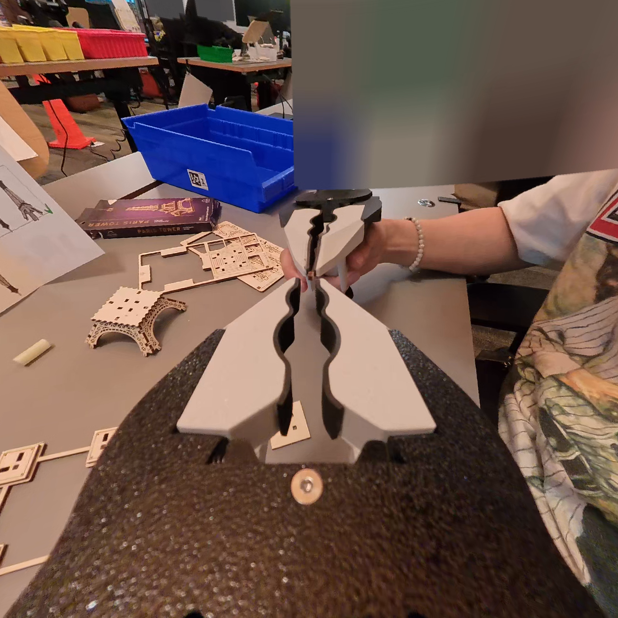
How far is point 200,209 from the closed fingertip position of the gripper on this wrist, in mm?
360

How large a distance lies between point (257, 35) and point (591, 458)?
401.4 centimetres

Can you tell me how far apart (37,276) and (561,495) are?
56.0 centimetres

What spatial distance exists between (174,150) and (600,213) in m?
0.579

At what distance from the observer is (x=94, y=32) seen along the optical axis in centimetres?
137.1

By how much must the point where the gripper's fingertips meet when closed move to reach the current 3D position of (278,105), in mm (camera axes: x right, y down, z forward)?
(-137, -896, 1006)

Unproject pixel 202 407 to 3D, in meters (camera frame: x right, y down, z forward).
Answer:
(-0.028, 0.026, 0.069)

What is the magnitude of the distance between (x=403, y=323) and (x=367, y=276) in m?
0.089

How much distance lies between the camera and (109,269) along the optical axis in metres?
0.338

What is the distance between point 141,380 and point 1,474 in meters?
0.097

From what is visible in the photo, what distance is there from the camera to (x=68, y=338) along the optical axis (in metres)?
0.264

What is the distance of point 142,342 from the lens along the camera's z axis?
251mm

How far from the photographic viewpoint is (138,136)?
464 millimetres

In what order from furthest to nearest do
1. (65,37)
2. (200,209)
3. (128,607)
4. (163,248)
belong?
1. (65,37)
2. (200,209)
3. (163,248)
4. (128,607)

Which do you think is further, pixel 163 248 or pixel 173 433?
pixel 163 248

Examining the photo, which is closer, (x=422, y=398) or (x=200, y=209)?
(x=422, y=398)

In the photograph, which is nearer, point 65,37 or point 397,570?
point 397,570

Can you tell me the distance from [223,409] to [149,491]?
2.1cm

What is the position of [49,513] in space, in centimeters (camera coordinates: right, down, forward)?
(-17.2, 13.5, 17.1)

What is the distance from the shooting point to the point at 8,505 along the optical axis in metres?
0.172

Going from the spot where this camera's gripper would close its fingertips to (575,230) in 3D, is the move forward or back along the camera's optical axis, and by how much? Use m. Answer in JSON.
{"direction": "forward", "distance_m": 0.135}

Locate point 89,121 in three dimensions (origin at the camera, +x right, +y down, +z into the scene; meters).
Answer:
(-2.611, -2.225, 3.082)

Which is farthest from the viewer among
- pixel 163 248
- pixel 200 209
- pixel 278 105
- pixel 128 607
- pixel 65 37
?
pixel 65 37

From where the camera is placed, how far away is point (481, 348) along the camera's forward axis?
1167mm

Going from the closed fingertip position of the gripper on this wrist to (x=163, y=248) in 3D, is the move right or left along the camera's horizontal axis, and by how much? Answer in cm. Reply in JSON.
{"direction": "left", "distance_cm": 21.2}

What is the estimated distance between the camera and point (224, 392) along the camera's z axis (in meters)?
0.073

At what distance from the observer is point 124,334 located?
10.68 inches
